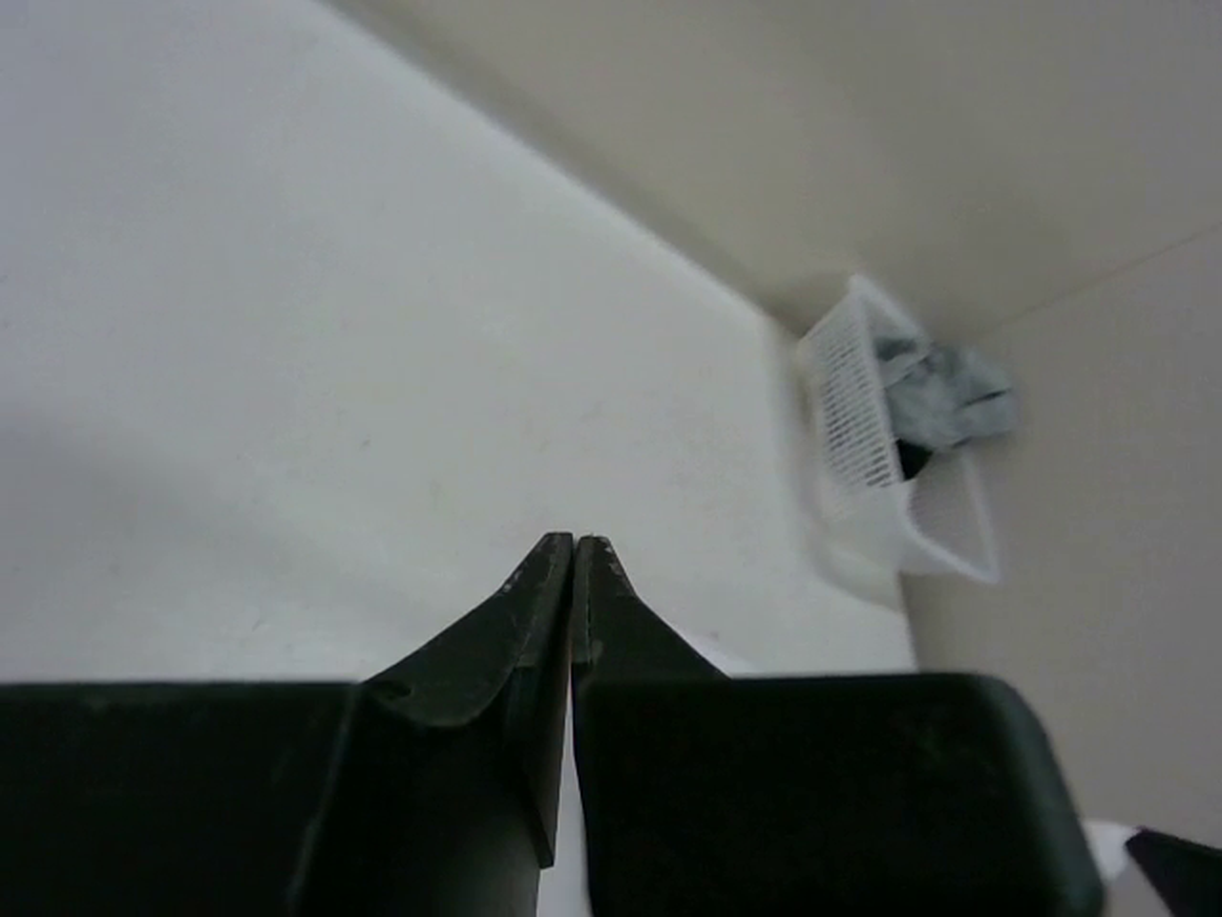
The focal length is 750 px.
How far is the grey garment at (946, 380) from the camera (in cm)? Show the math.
Physical size ≈ 13.3 cm
Edge pixels: (939, 345), (961, 444)
Apparent size = √((961 - 939)² + (444 - 345)²) = 101 px
Distance from the camera = focal length · physical size / apparent size = 750 · 13.3 / 101 = 98.8 cm
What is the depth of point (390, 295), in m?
0.515
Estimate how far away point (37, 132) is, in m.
0.388
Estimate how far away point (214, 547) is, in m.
0.378
